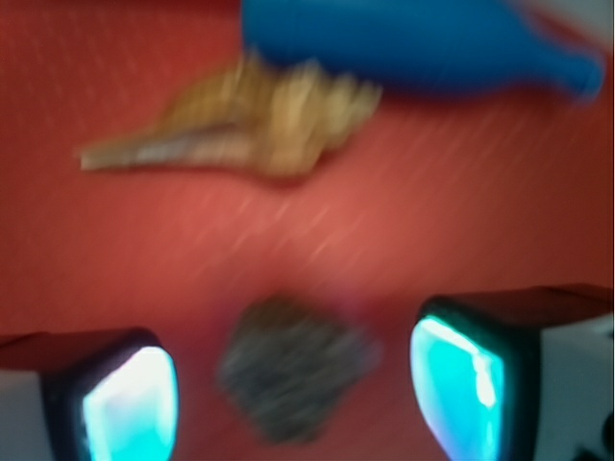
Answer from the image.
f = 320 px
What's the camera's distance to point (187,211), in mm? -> 97 mm
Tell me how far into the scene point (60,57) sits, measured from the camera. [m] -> 0.098 m
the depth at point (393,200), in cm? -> 10.0 cm
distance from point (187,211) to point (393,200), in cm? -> 6.4 cm
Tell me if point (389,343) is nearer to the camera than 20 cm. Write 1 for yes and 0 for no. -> 1
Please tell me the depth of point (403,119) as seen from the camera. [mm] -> 101 mm
